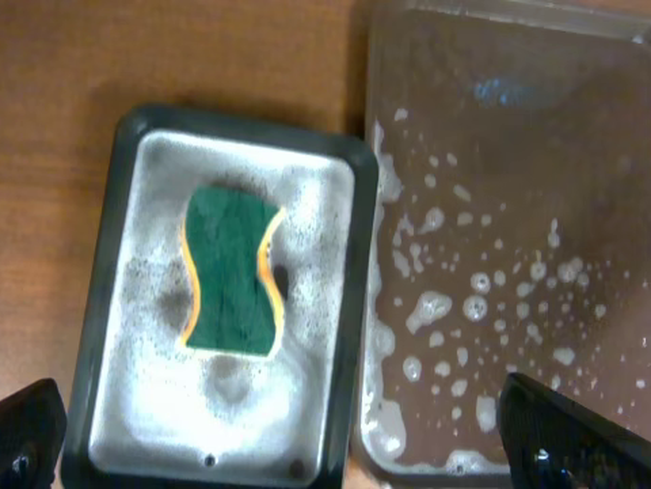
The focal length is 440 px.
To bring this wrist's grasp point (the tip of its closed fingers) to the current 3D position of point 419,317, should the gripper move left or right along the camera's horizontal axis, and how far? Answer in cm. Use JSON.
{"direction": "right", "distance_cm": 8.5}

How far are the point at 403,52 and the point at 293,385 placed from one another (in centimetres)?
29.1

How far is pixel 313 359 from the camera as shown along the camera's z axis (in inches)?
13.36

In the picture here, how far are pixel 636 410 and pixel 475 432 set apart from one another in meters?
0.150

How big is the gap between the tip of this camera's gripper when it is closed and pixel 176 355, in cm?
25.0

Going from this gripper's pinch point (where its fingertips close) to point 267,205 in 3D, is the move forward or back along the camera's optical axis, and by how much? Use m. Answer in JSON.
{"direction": "forward", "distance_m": 0.221}

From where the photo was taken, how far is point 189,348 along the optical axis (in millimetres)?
320

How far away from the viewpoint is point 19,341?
29.8cm

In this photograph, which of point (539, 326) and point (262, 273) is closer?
point (262, 273)

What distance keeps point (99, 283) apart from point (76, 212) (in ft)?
0.199

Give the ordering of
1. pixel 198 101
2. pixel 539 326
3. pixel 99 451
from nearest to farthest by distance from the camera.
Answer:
pixel 99 451 → pixel 198 101 → pixel 539 326

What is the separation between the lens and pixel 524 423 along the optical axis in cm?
9.0

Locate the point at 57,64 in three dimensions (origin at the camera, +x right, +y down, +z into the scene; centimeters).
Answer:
(-20.8, -14.0, 32.2)

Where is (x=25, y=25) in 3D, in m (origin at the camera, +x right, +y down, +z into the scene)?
(-0.233, -0.171, 0.319)

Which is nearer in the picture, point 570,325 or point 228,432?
point 228,432

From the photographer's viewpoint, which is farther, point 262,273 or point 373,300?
point 373,300

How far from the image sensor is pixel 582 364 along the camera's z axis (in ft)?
1.293

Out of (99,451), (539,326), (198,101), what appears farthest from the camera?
(539,326)

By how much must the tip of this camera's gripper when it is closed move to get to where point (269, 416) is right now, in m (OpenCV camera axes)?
(-0.033, 0.095, 0.233)

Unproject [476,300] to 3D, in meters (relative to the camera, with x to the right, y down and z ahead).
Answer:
(0.124, 0.047, 0.378)

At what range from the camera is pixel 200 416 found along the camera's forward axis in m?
0.317

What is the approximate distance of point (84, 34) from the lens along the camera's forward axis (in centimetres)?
32.8

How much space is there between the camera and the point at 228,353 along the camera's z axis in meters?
0.326

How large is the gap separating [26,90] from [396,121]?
0.295 m

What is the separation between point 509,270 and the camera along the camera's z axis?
0.387m

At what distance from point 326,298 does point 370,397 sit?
0.281 feet

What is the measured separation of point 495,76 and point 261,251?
265mm
